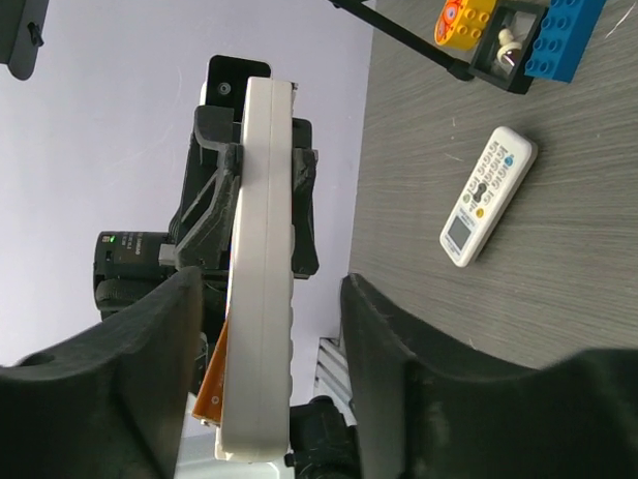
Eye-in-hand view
Input: Is the blue brick @ (577, 5) situated to the left of the gripper? (yes/no)
Output: No.
Input: If we want the gripper farther from the face-up remote, do we nudge it right or left?
Output: Left.
Input: On screen, is the face-up remote positioned down or up compared with the blue brick @ (577, 5)?
Output: Down.
Input: Moving 0.4 m along the pointing direction, do the gripper's fingertips undershoot the face-up remote? (yes/no)
Output: No.
